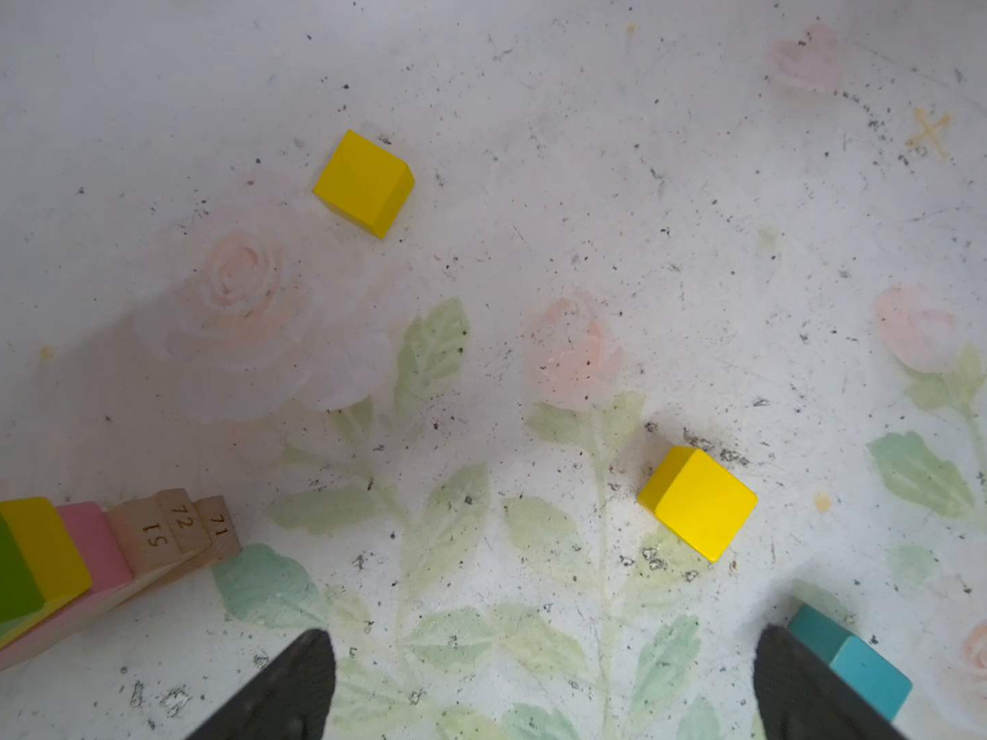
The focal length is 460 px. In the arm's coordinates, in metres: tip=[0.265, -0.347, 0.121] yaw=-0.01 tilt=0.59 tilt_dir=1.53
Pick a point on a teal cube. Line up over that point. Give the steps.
Teal cube: at (859, 665)
Spot straight below the gripper: (537, 553)
Gap right in the picture ≈ 0.118 m
Gap up in the picture ≈ -0.034 m
Picture right, in the arm's axes = (cos(yaw), sin(yaw)) = (cos(-0.01), sin(-0.01)) = (1.000, -0.010)
Picture up, in the arm's axes = (-sin(yaw), cos(yaw)) = (0.010, 1.000)
Move = gap right × picture right + gap up × picture up = 0.118 × (1.000, -0.010) + (-0.034) × (0.010, 1.000) = (0.118, -0.035) m
New position = tip + move = (0.265, -0.347) + (0.118, -0.035) = (0.383, -0.382) m
Distance to move = √(0.118² + (-0.035)²) = 0.123 m
Lined up before moving (within 0.02 m)? 0.123 ≥ 0.02, so no
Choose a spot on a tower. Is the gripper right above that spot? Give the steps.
Tower: at (14, 569)
Spot straight below the gripper: (537, 553)
Gap right in the picture ≈ -0.138 m
Gap up in the picture ≈ 0.012 m, ignoring height (the point only appears below the landing spot because of the viewpoint)
Picture right, in the arm's axes = (cos(yaw), sin(yaw)) = (cos(-0.01), sin(-0.01)) = (1.000, -0.010)
Picture up, in the arm's axes = (-sin(yaw), cos(yaw)) = (0.010, 1.000)
Move = gap right × picture right + gap up × picture up = -0.138 × (1.000, -0.010) + 0.012 × (0.010, 1.000) = (-0.138, 0.013) m
New position = tip + move = (0.265, -0.347) + (-0.138, 0.013) = (0.127, -0.334) m
Distance to move = √((-0.138)² + 0.013²) = 0.139 m
Lined up (within 0.02 m)? 0.139 ≥ 0.02, so no
